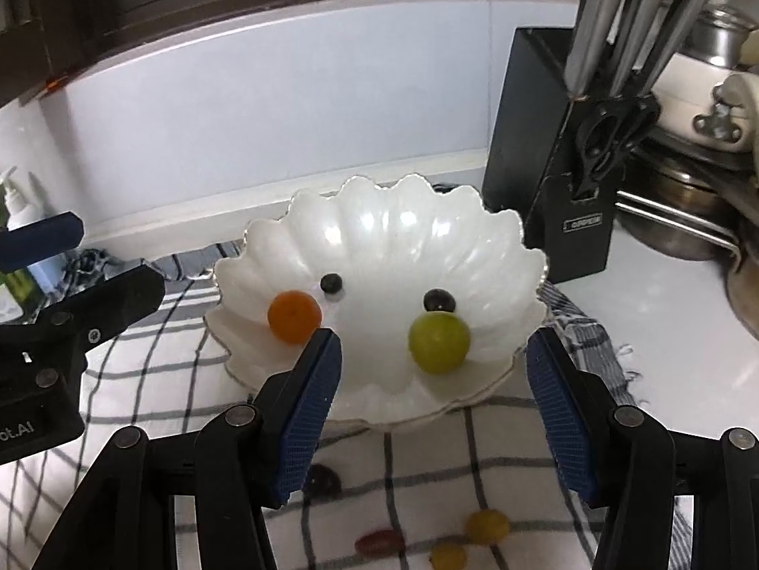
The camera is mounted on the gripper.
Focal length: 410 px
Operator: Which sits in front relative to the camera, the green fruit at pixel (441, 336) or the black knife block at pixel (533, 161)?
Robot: The green fruit.
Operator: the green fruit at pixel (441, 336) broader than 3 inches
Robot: No.
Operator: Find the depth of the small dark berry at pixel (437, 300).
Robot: Approximately 34.6 centimetres.
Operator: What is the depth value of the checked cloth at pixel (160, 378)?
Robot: Approximately 30.1 centimetres.
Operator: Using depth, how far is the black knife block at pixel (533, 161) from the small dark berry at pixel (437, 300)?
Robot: Approximately 14.4 centimetres.
